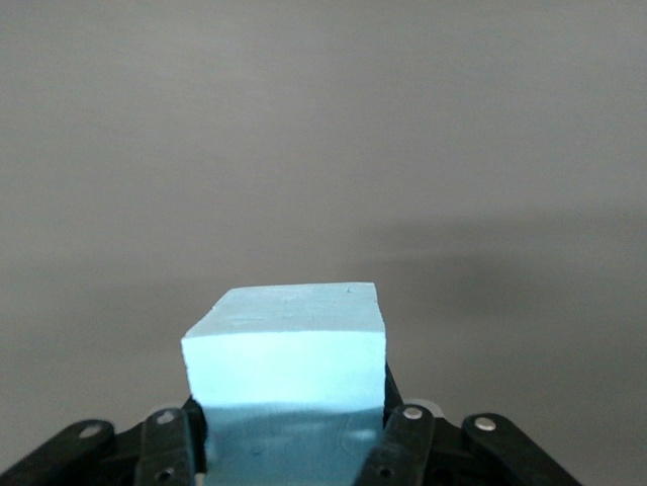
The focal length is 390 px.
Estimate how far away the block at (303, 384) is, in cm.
11.9
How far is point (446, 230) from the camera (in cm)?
41.0
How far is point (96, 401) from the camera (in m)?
0.482
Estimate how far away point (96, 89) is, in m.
0.386
